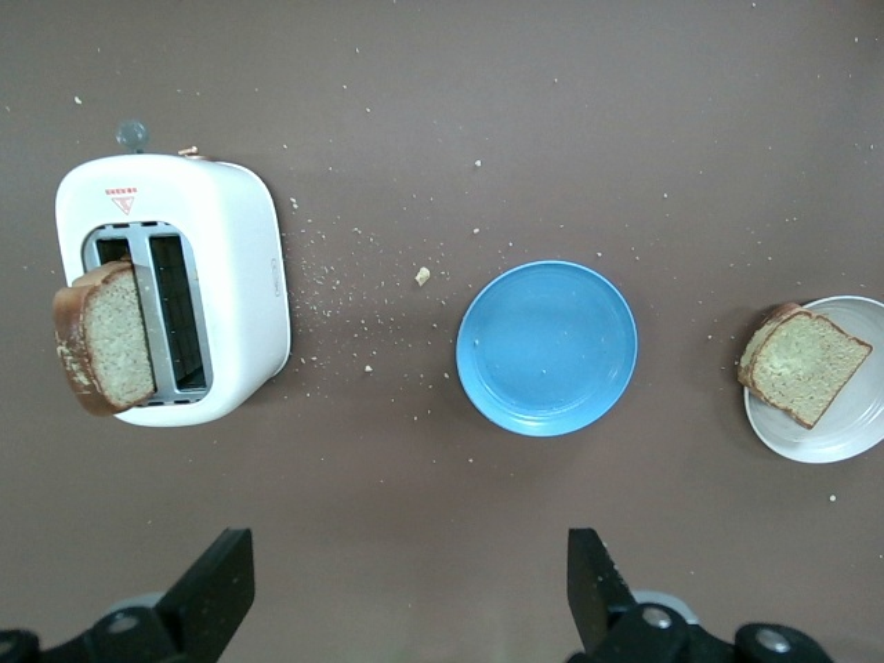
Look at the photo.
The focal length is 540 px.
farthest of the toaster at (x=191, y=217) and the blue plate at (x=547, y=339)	blue plate
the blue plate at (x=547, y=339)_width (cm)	19.8
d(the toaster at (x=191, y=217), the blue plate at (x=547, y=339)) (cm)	37.3
